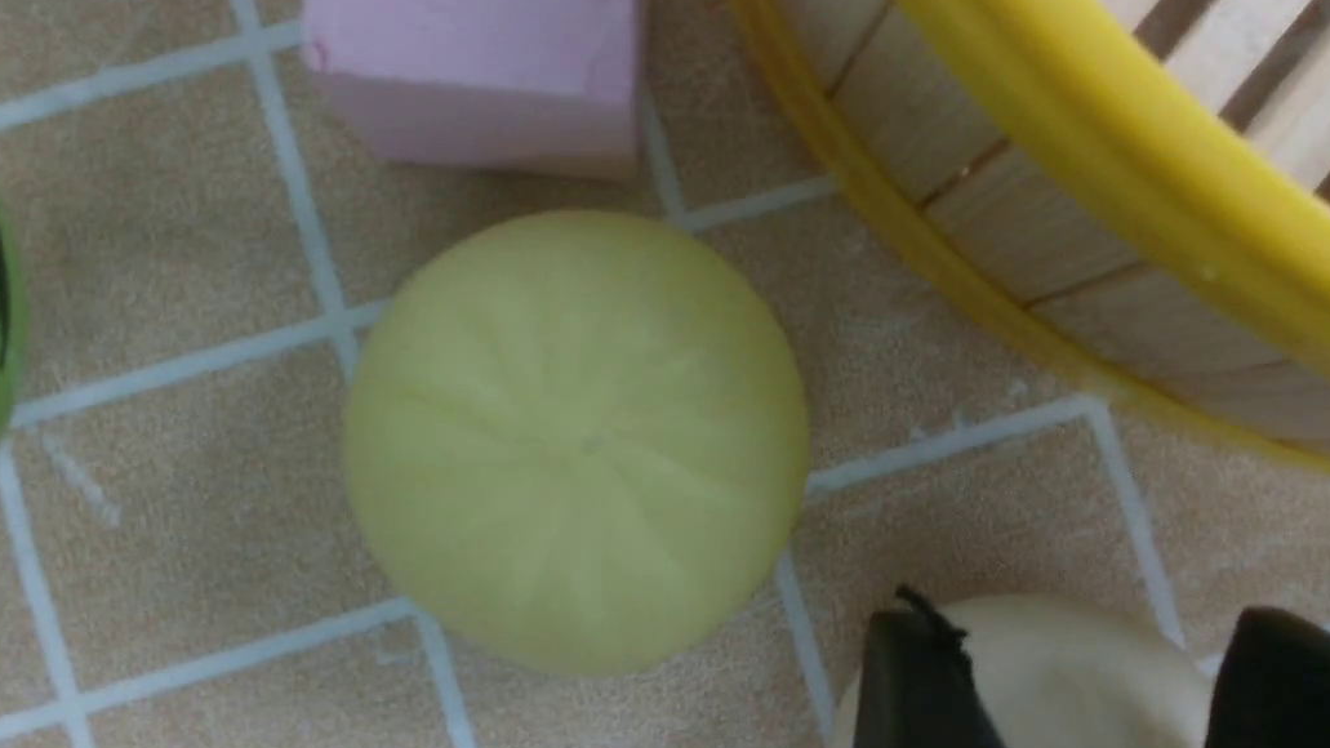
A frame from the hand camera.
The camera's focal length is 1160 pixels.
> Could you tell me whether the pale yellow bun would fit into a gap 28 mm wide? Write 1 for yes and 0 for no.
0
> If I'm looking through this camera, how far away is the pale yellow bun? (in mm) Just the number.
125
